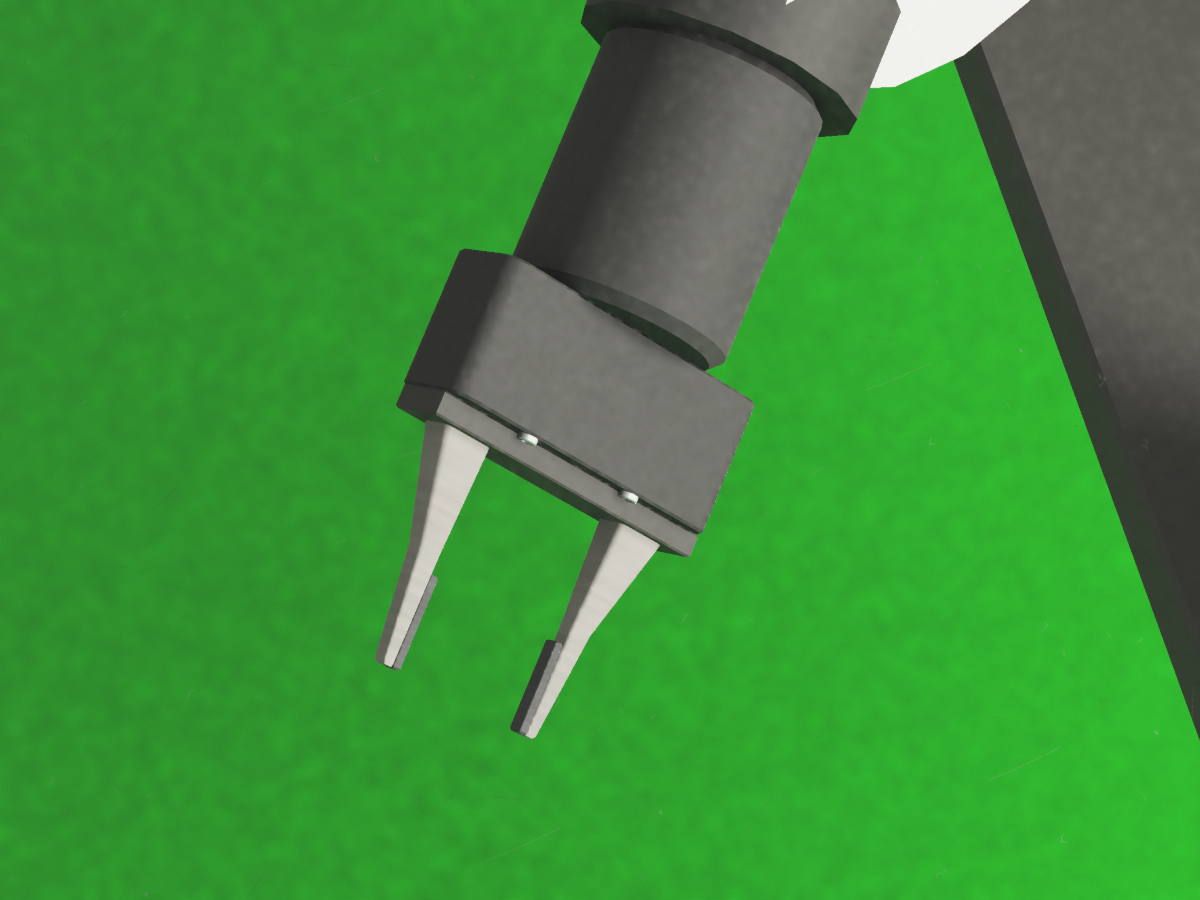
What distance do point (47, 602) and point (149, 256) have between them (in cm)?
28.2

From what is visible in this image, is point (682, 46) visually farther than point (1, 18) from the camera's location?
No

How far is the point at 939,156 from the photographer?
2.63 m

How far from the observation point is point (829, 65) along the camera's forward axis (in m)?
0.92

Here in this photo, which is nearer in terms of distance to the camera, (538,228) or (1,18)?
(538,228)

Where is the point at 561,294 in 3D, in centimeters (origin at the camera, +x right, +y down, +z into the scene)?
(-0.9, -3.6, 90.6)

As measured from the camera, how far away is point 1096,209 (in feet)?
4.40

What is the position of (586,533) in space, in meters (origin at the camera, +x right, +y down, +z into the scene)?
(-0.008, 0.051, 2.431)

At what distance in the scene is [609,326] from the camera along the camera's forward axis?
91.6 cm

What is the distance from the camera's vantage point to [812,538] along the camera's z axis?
7.981 feet

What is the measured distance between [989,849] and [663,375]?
140.5cm

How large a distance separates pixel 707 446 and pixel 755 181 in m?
0.07

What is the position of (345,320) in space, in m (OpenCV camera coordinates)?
(-0.163, -0.083, 2.533)

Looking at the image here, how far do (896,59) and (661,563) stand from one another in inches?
58.05

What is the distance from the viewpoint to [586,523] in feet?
7.99

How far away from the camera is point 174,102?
264.8 centimetres

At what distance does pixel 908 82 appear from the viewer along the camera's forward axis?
267.6 cm

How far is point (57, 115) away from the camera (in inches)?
103.86

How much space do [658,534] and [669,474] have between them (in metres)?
0.01

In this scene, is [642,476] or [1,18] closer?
[642,476]

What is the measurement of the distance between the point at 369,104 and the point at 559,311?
5.783 feet
